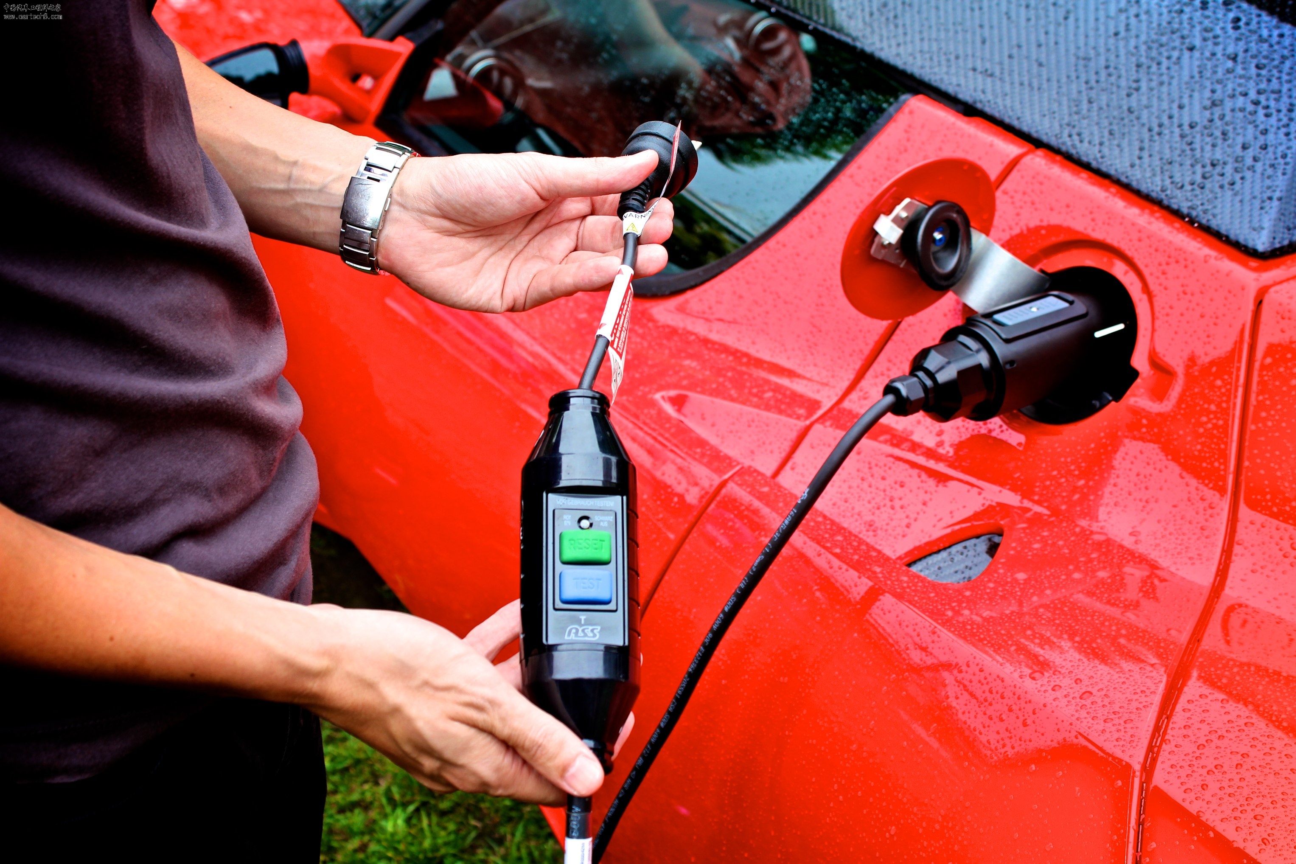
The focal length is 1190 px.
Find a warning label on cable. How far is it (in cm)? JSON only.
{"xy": [617, 323], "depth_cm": 59.6}
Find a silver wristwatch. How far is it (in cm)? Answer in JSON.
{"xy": [369, 205], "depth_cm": 65.6}
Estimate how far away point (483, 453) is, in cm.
74.1
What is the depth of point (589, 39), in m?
0.892
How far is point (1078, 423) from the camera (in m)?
0.625
